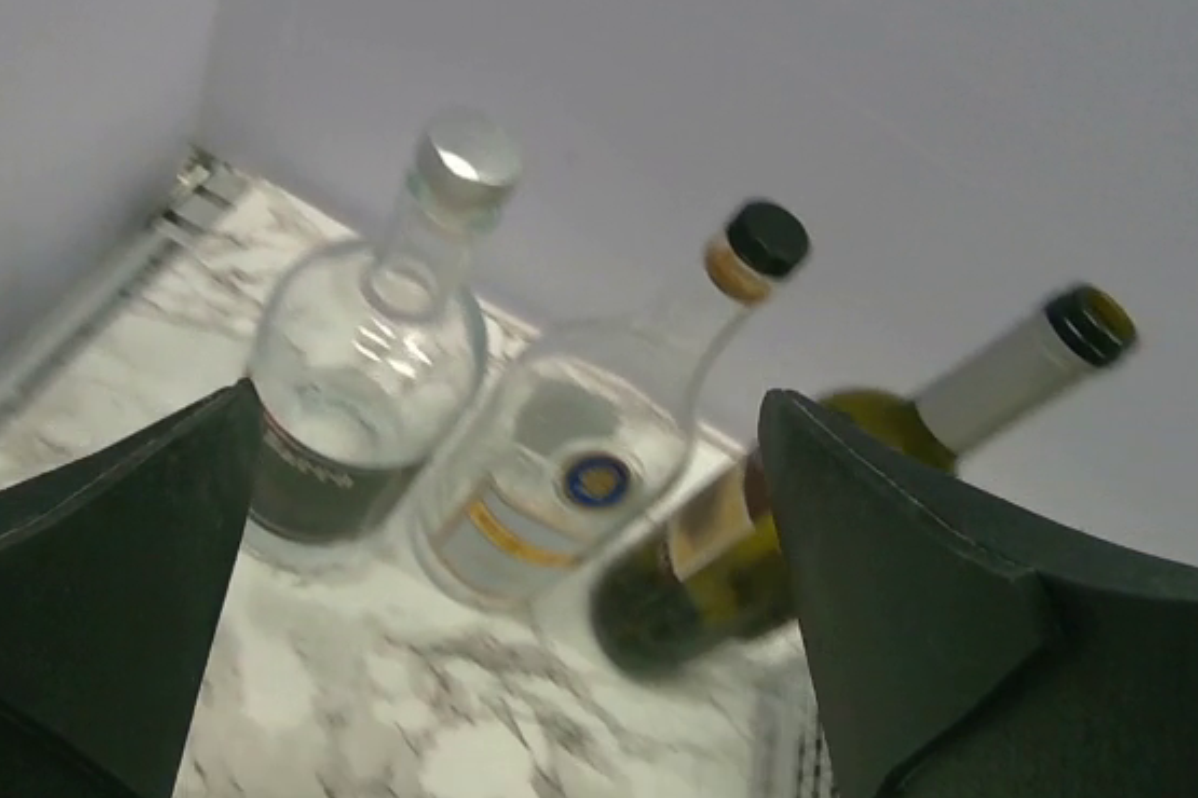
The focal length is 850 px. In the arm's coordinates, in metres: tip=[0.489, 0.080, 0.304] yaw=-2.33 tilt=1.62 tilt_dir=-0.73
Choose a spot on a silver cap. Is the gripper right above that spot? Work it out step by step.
Silver cap: at (465, 177)
Spot straight below the gripper: (215, 784)
Error right in the picture ≈ 0.000 m
Error up in the picture ≈ 0.110 m
Picture right, in the arm's axes = (cos(yaw), sin(yaw)) = (cos(-2.33), sin(-2.33)) = (-0.688, -0.725)
Picture up, in the arm's axes = (-sin(yaw), cos(yaw)) = (0.725, -0.688)
Move = error right × picture right + error up × picture up = 0.000 × (-0.688, -0.725) + 0.110 × (0.725, -0.688) = (0.080, -0.076) m
New position = tip + move = (0.489, 0.080) + (0.080, -0.076) = (0.569, 0.004) m
Distance to move = √(0.080² + (-0.076)²) = 0.110 m
Lined up (within 0.02 m)? 0.110 ≥ 0.02, so no
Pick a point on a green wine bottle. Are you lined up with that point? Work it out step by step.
Green wine bottle: at (704, 583)
Spot straight below the gripper: (215, 784)
Error right in the picture ≈ 0.176 m
Error up in the picture ≈ 0.079 m
Picture right, in the arm's axes = (cos(yaw), sin(yaw)) = (cos(-2.33), sin(-2.33)) = (-0.688, -0.725)
Picture up, in the arm's axes = (-sin(yaw), cos(yaw)) = (0.725, -0.688)
Move = error right × picture right + error up × picture up = 0.176 × (-0.688, -0.725) + 0.079 × (0.725, -0.688) = (-0.064, -0.182) m
New position = tip + move = (0.489, 0.080) + (-0.064, -0.182) = (0.425, -0.102) m
Distance to move = √((-0.064)² + (-0.182)²) = 0.193 m
Lined up (within 0.02 m)? 0.193 ≥ 0.02, so no
